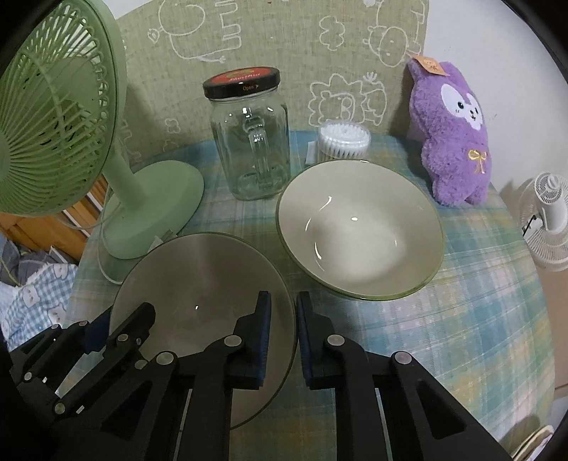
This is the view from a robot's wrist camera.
**Question:** For this image, determine the depth of pixel (233, 142). I need it in centimeters. Answer in JSON.
**Answer:** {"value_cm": 17.7}

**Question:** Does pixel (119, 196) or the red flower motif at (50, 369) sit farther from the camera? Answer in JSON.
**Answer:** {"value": null}

**Question:** What's the camera's distance to pixel (227, 60)? I need it in centimeters. Answer in JSON.
**Answer:** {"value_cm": 20.9}

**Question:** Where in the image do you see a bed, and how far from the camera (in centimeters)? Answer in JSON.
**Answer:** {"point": null, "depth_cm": null}

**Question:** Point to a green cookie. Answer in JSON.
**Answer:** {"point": null}

**Question:** Find any deep green-rimmed ceramic bowl. Give the pixel, then the depth in centimeters. Answer in JSON.
**Answer:** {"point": [358, 230], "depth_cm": 18.5}

